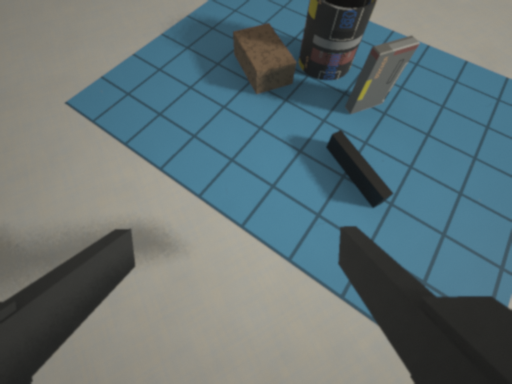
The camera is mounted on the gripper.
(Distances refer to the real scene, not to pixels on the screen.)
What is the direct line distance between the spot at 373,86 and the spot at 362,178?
7.9 centimeters
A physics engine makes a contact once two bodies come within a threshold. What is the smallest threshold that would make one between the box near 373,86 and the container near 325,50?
3.4 centimeters
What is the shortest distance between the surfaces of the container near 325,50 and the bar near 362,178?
7.4 centimeters
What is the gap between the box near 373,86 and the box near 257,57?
5.4 centimeters
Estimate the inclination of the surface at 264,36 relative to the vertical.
90 degrees
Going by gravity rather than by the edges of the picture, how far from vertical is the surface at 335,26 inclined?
0 degrees
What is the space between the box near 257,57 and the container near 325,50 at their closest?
1.8 centimeters
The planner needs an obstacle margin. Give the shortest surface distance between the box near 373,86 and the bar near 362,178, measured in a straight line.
3.6 centimeters
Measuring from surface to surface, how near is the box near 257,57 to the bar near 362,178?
7.5 centimeters
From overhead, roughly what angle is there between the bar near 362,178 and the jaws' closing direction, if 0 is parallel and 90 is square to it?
63 degrees
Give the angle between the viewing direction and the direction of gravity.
25 degrees
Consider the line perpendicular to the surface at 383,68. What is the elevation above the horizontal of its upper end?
0 degrees
